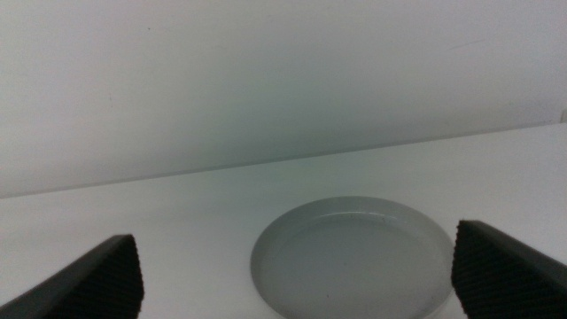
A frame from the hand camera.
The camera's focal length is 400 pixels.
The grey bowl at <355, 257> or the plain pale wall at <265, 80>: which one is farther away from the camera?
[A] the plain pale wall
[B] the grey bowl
[A] the plain pale wall

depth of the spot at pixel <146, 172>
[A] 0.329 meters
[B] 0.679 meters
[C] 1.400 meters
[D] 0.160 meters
[B] 0.679 meters

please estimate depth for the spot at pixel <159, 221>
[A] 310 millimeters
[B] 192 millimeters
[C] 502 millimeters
[C] 502 millimeters

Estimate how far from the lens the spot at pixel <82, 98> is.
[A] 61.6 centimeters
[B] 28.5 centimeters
[A] 61.6 centimeters

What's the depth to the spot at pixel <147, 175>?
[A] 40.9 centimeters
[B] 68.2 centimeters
[B] 68.2 centimeters

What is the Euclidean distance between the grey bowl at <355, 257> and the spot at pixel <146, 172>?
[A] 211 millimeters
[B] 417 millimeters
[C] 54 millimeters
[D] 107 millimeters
[B] 417 millimeters

